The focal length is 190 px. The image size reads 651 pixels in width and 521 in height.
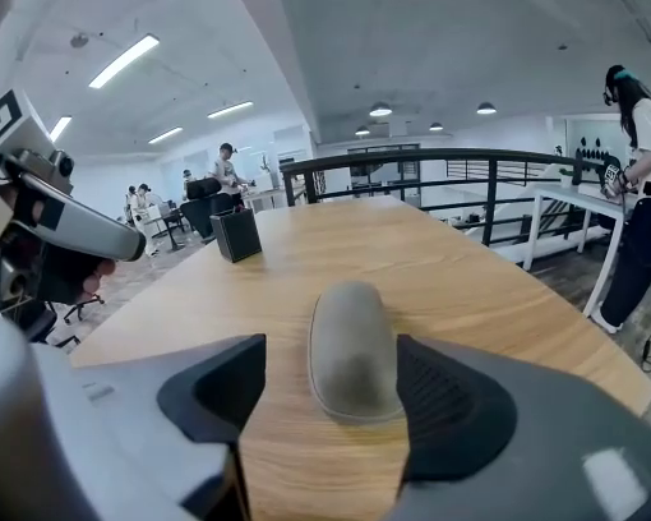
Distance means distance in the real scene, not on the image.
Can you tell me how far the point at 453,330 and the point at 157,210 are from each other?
442.2 centimetres

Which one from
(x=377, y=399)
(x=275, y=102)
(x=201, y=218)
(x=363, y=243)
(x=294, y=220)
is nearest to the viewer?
(x=377, y=399)

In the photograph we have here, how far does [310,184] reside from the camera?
1195 mm

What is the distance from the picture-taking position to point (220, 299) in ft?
1.041

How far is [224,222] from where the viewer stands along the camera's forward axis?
0.413 m

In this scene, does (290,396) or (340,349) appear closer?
(340,349)

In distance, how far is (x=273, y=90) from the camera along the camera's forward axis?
146.32 inches

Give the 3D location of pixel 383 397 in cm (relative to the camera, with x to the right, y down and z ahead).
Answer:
(3.8, 9.2, 11.3)

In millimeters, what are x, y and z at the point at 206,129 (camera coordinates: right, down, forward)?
(-3454, -3679, 4268)

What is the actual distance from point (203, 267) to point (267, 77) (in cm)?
536.0

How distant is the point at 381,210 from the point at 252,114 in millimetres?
5446

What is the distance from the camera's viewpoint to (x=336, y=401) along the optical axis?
116 millimetres

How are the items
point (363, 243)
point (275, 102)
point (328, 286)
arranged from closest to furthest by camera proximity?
1. point (328, 286)
2. point (363, 243)
3. point (275, 102)

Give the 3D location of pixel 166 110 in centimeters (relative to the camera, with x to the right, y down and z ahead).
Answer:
(-435.4, -394.7, 340.3)

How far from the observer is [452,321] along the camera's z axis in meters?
0.207

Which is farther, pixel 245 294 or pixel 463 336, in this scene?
pixel 245 294

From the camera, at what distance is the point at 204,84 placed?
305.5cm

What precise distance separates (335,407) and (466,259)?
348mm

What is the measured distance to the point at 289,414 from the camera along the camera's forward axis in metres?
0.144

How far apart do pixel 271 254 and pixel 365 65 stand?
5.040m

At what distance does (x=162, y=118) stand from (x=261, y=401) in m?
7.061

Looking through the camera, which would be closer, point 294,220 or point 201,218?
point 294,220

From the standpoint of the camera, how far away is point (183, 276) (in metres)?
0.419
